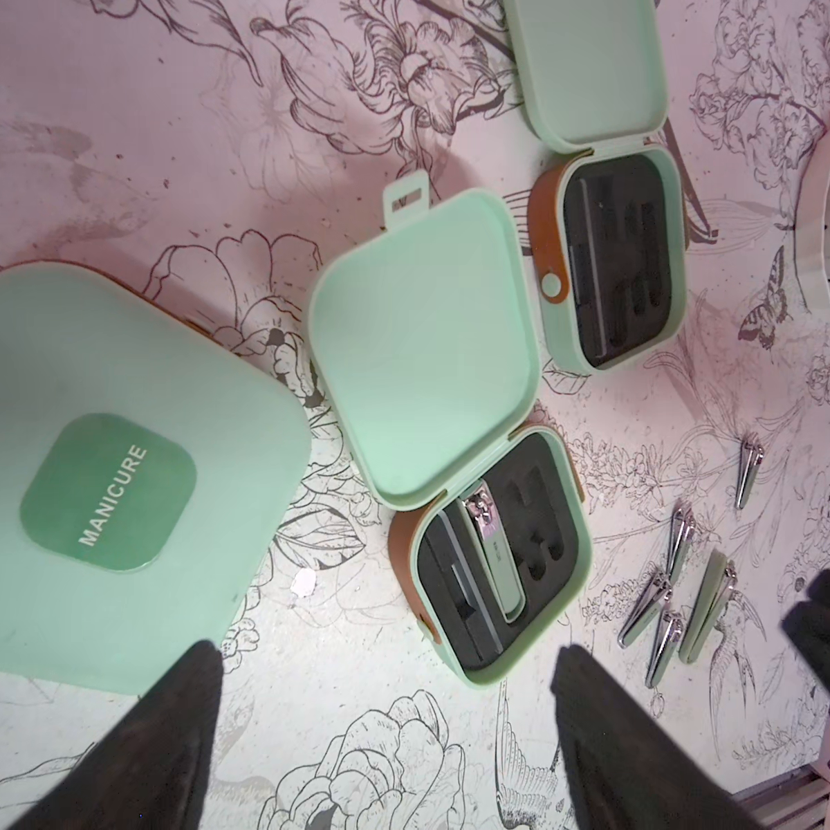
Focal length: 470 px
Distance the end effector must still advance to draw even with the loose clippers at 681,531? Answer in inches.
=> 8.0 in.
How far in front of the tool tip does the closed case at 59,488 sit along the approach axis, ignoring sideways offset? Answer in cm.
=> 4.5 cm.
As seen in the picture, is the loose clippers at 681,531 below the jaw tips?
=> No.
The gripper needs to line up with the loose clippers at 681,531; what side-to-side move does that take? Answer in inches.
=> 8.4 in to the right.
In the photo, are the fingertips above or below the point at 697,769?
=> Above.
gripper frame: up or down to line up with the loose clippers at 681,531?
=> Down.
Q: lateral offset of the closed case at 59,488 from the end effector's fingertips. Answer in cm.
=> 9.4 cm to the left.
